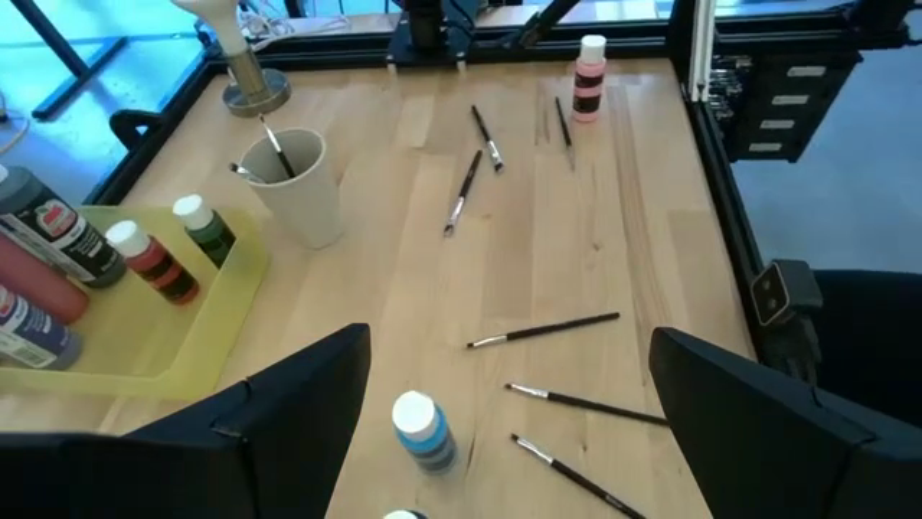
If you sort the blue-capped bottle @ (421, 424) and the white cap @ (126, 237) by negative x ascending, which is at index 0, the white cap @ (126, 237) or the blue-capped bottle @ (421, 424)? the blue-capped bottle
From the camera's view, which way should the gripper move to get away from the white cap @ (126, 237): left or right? right
